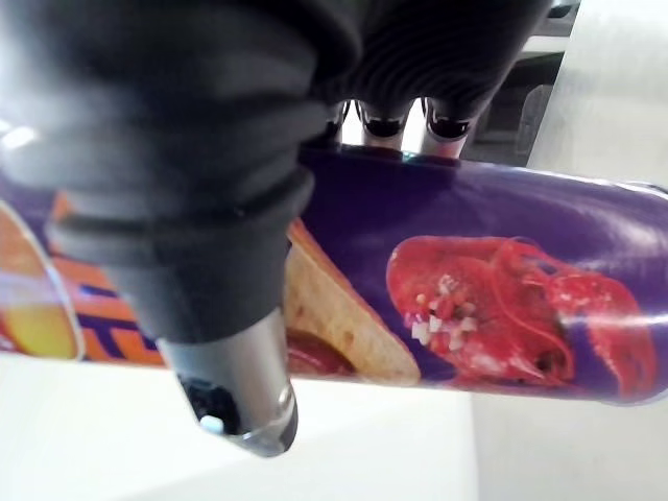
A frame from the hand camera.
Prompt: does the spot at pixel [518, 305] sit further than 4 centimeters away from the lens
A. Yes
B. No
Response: A

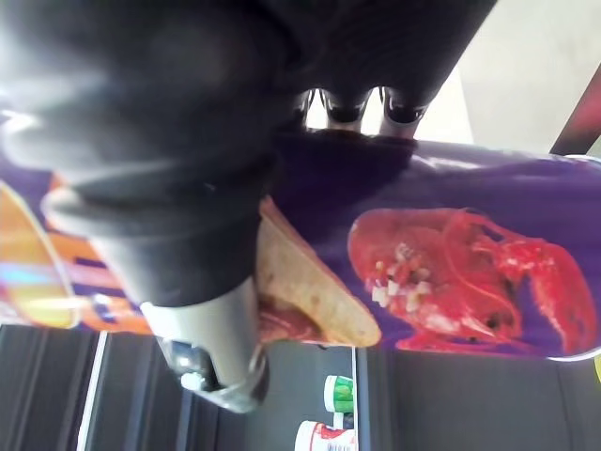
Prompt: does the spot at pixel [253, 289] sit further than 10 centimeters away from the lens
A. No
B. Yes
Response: A

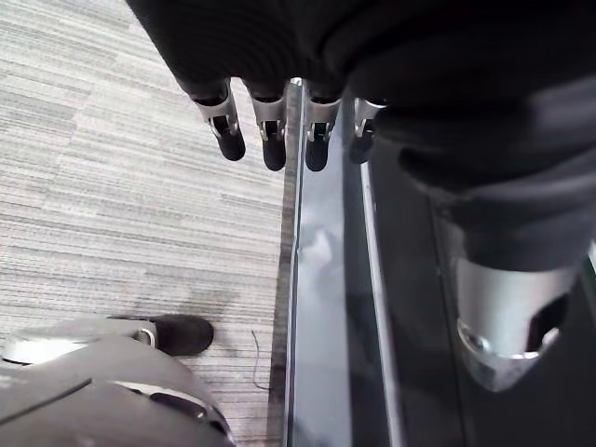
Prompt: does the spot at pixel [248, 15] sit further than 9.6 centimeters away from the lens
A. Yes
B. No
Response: B

